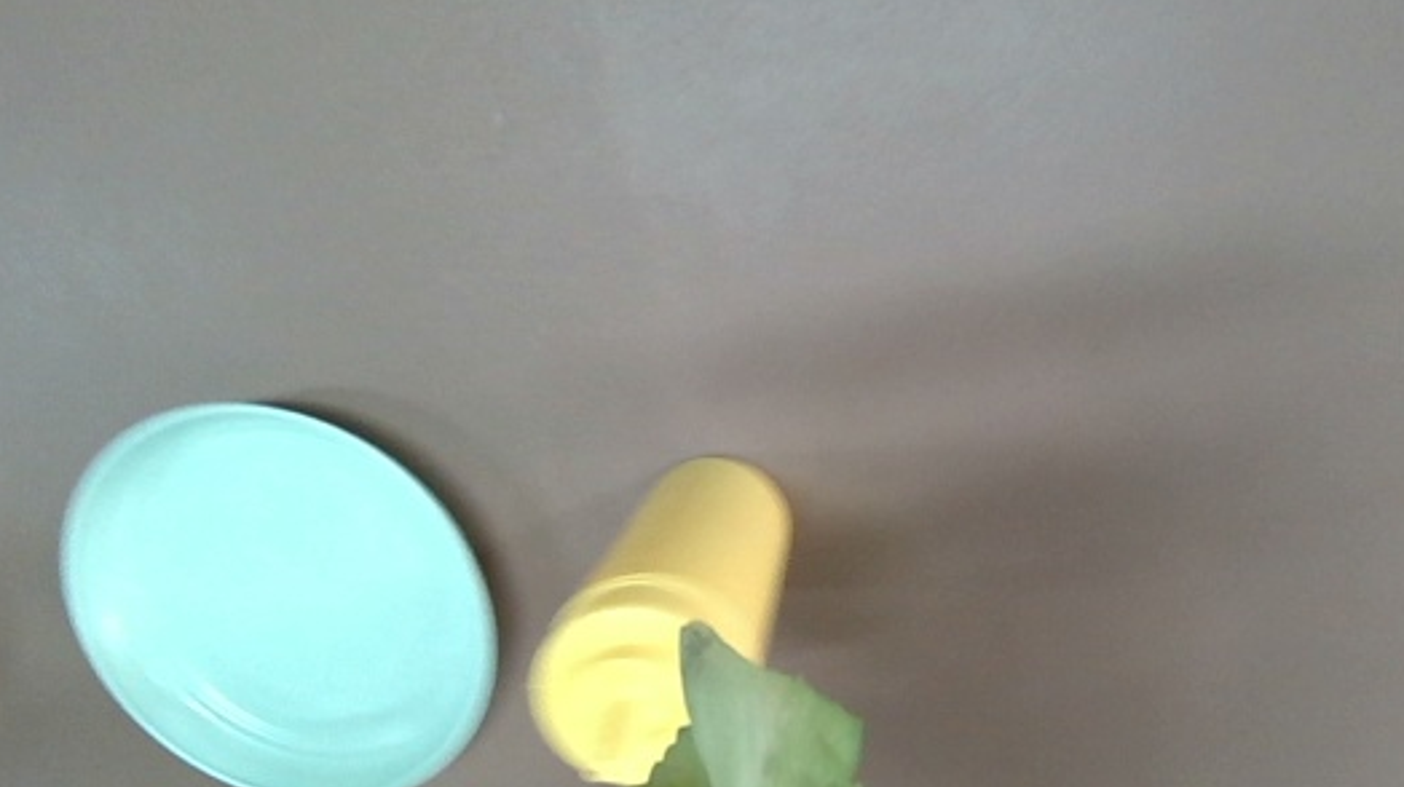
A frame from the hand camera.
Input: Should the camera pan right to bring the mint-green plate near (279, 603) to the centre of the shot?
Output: no
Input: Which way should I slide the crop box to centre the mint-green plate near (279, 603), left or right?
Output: left
